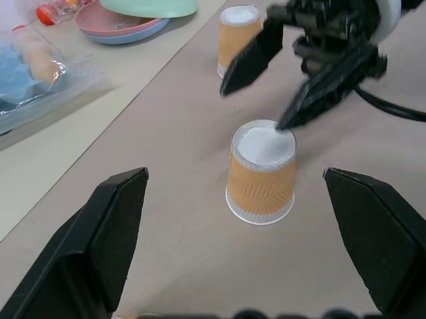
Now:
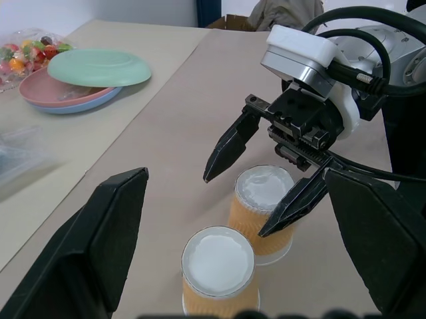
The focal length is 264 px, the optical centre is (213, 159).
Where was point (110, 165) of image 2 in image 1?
[158, 90]
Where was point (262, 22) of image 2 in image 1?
out of view
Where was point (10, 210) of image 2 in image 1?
[74, 122]
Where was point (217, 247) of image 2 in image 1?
[258, 142]
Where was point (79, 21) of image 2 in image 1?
out of view
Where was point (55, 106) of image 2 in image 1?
[108, 35]
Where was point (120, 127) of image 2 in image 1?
[167, 57]
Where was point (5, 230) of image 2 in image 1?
[72, 137]
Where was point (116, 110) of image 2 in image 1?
[163, 42]
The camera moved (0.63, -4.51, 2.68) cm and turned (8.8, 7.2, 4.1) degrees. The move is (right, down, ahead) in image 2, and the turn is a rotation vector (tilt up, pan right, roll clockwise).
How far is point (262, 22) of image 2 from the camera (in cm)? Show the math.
Match in image 1: out of view, so can't triangulate
Depth ≈ 123.4 cm
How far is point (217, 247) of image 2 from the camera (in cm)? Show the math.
Match in image 1: (258, 142)
Lens distortion: small
Corrected for the turn = (258, 142) rotated by (-8.8, -7.2, -4.1) degrees = (225, 181)
Parallax in y = 181 - 247 = -66 px
Pixels from centre = 181 - 159 = 22 px
Depth = (focal length · move down - pixels from centre · move ahead) / parallax = (264 · (-4.51) - 22 · 2.68) / (-66) = (-1190.64 - 58.96) / (-66) = -1249.6 / (-66) = 18.9 cm
